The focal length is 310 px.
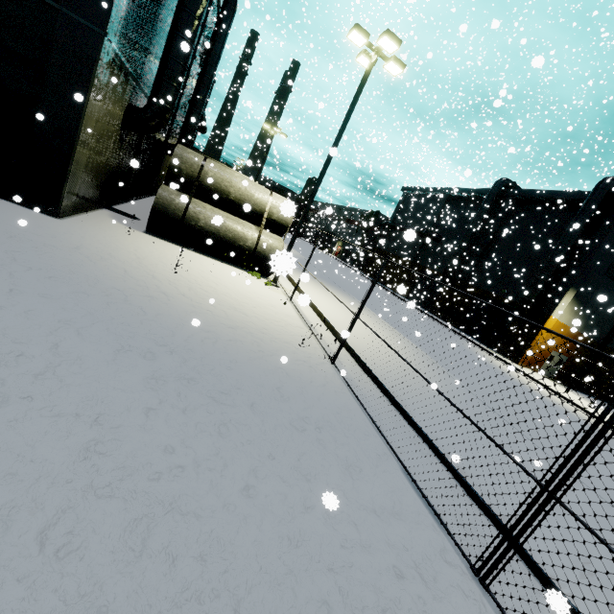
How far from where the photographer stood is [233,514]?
3.09 metres

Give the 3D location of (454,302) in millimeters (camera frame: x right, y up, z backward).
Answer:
(17059, 500, -35562)

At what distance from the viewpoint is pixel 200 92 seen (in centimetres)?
2345

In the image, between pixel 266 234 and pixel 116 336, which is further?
pixel 266 234

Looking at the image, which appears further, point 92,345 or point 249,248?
point 249,248

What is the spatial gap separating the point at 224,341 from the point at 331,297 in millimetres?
10504

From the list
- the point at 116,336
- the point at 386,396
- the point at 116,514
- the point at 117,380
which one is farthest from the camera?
the point at 386,396

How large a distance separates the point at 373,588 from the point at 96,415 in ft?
11.2

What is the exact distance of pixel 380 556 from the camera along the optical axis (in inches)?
133

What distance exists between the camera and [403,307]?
105ft

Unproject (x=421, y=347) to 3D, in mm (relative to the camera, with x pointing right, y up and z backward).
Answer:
(6074, -2160, -16266)

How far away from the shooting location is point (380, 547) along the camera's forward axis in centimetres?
349

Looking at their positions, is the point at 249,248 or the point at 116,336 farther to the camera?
the point at 249,248

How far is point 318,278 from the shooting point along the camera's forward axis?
2142cm

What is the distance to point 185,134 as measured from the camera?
24.2 meters

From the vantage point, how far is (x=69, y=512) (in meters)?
2.49

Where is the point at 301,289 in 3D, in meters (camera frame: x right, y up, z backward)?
(-0.26, 0.87, -14.99)

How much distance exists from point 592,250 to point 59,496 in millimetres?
34187

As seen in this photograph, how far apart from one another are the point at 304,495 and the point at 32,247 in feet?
24.6

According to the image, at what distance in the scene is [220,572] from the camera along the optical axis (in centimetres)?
257

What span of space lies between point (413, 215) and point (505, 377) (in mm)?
34011

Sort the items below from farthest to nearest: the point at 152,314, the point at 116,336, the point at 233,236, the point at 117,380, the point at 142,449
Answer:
the point at 233,236 > the point at 152,314 > the point at 116,336 > the point at 117,380 > the point at 142,449

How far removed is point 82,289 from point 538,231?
36.5 metres
